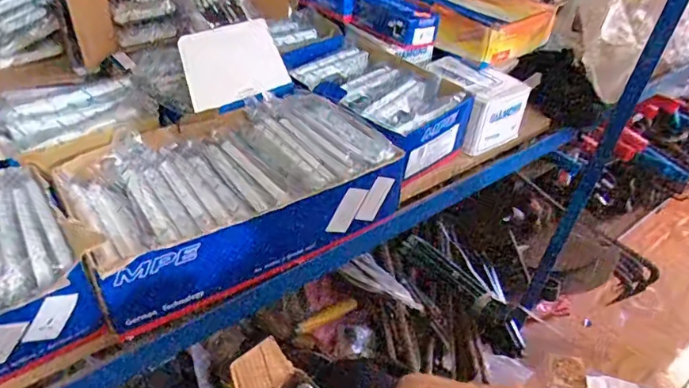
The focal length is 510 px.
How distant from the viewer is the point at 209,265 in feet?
1.369

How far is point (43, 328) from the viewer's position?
1.190 ft

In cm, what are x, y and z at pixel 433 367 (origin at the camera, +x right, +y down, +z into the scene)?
(17.3, 33.6, 99.1)

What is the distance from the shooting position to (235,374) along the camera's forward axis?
13.70 inches

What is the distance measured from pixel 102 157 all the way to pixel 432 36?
1.384 feet

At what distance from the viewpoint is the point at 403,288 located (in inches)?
41.35

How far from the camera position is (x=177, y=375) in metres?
0.857

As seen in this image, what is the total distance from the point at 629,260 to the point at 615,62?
67.9 centimetres

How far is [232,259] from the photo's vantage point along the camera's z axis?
0.430 metres

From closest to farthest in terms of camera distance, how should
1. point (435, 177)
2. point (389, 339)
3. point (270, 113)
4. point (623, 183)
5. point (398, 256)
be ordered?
1. point (270, 113)
2. point (435, 177)
3. point (389, 339)
4. point (398, 256)
5. point (623, 183)

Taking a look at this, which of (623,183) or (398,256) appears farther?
(623,183)

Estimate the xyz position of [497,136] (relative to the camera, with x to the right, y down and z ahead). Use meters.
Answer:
(0.198, -0.074, 0.660)

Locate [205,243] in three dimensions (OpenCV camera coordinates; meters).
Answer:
(-0.109, 0.039, 0.401)

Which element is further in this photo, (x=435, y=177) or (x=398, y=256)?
(x=398, y=256)

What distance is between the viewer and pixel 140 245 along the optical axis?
409 mm

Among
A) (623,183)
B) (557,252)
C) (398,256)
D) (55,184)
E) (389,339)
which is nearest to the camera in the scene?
(55,184)

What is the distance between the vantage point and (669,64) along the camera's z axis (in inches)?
38.11

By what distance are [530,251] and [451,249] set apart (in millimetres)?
242

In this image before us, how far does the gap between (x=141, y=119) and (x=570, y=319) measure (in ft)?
4.217

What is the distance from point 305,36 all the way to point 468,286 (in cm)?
64.1

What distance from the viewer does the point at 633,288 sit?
1295 mm
